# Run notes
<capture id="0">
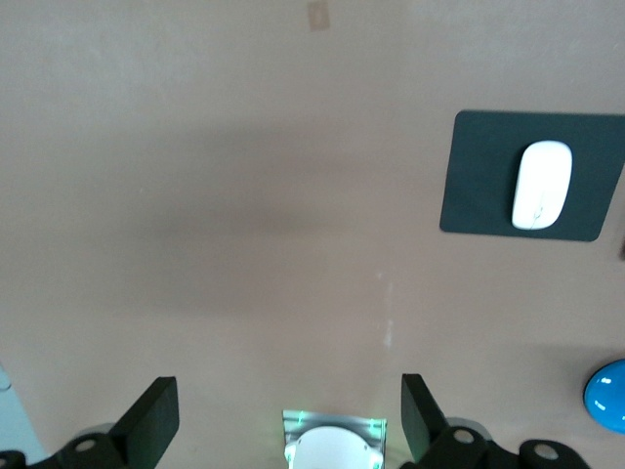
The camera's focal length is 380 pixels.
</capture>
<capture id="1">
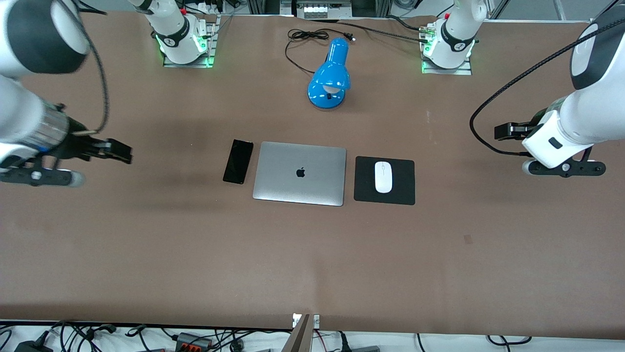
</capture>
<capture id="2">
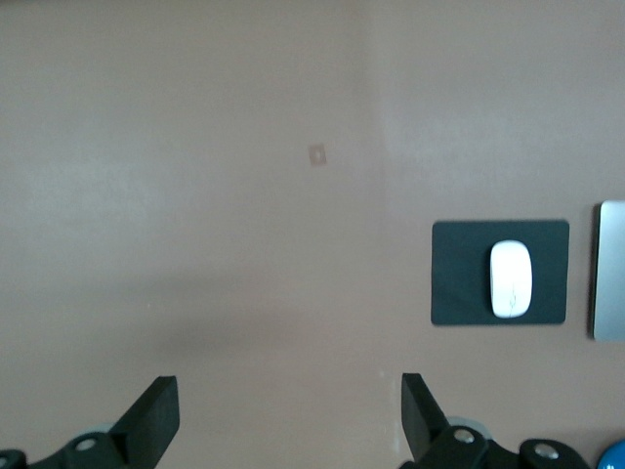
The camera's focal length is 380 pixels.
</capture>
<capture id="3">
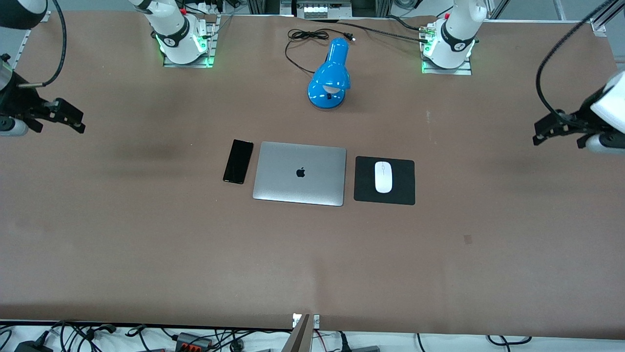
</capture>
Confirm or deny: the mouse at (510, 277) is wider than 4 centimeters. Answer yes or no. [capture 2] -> yes
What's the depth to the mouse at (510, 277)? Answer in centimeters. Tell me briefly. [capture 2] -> Looks like 56.2 centimeters.
